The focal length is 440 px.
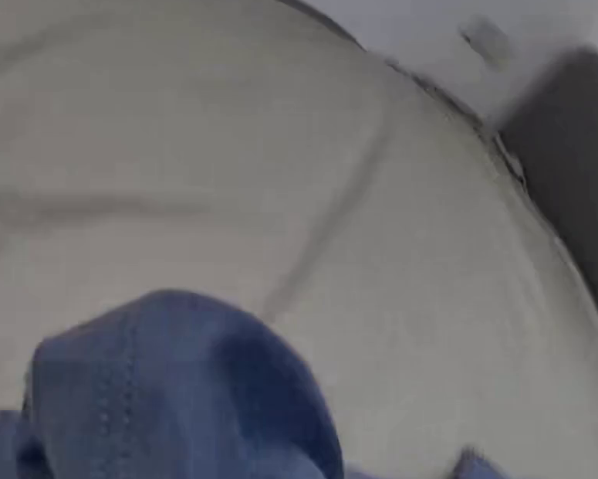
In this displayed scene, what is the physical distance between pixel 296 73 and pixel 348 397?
0.542 meters

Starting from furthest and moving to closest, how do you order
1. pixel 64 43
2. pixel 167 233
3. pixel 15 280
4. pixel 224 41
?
pixel 224 41, pixel 64 43, pixel 167 233, pixel 15 280

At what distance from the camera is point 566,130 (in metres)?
1.188

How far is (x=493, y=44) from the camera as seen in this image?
1274mm

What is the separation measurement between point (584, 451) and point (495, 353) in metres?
0.216

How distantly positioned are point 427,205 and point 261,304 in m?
0.385

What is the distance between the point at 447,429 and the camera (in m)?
0.319

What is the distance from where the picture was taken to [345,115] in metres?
0.655

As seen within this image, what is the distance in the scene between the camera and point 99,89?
368mm

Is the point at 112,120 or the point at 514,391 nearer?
the point at 112,120

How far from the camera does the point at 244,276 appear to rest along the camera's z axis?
0.300 meters

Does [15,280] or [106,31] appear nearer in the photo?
[15,280]

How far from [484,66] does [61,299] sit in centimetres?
147.3

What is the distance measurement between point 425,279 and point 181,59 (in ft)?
1.225

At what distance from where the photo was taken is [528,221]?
0.968 meters

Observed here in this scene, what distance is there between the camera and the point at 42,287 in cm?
20.7

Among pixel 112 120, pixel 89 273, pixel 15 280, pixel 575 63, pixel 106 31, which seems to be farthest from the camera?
pixel 575 63

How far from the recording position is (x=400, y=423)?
291mm

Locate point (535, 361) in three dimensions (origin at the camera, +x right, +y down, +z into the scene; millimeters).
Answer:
(312, 138, 511)

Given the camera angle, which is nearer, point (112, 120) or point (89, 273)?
point (89, 273)

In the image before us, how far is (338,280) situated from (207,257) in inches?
4.61

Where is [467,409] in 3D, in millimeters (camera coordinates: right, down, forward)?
(153, 141, 353)

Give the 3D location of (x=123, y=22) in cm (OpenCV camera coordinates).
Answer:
(-20.7, -29.2, 50.3)
